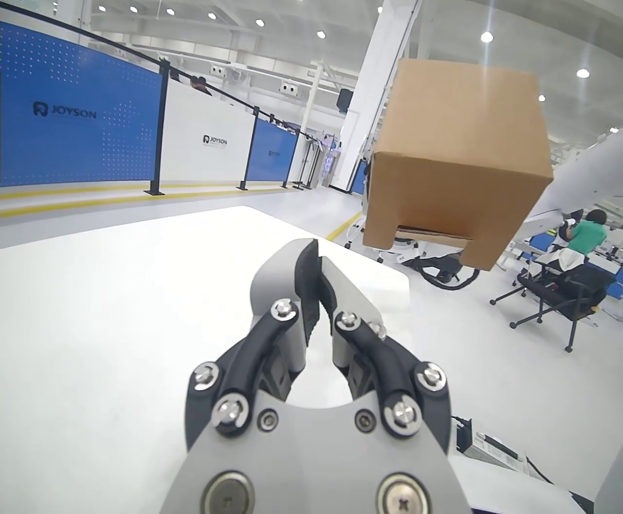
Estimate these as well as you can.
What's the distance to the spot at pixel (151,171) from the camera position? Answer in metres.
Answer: ~2.20 meters.
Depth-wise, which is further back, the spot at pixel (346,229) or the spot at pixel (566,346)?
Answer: The spot at pixel (346,229).
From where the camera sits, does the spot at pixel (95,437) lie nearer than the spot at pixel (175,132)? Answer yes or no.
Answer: Yes.
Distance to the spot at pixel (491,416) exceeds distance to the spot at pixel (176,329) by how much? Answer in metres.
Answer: ~0.89 meters.
